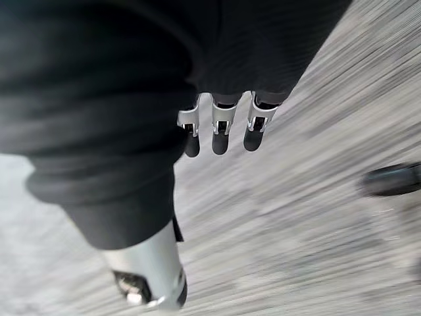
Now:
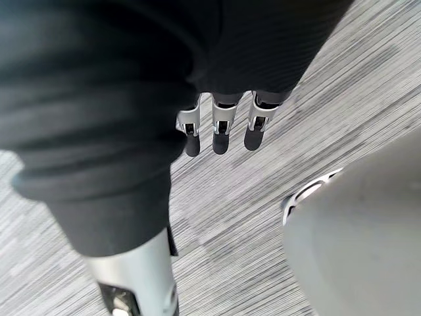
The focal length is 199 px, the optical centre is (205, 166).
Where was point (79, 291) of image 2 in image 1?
hidden
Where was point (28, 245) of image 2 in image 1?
hidden
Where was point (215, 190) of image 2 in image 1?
[269, 170]
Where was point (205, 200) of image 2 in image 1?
[257, 179]
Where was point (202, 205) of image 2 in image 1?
[254, 183]
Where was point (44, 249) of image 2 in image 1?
hidden
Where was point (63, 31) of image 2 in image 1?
on the gripper
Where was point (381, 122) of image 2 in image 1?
out of view
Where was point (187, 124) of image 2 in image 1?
on the gripper
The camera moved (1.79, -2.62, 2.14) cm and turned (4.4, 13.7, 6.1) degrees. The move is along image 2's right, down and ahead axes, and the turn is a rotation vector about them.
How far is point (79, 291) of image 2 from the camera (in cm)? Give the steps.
In image 1: hidden, so can't triangulate
Depth: about 77.1 cm
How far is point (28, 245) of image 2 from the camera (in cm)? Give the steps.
In image 1: hidden, so can't triangulate
Depth: about 87.6 cm
